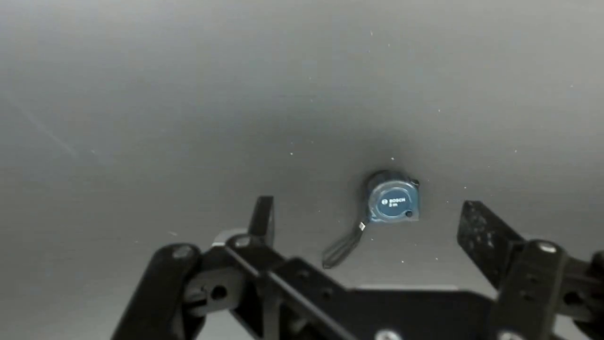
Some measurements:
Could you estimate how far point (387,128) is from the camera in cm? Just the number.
40.4
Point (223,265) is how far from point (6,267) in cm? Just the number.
54.2
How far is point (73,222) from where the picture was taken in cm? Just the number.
45.1
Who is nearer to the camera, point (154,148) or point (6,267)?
point (154,148)
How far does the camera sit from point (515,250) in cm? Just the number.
12.3
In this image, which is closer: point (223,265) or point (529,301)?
point (529,301)
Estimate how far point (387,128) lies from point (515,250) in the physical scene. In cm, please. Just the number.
29.3
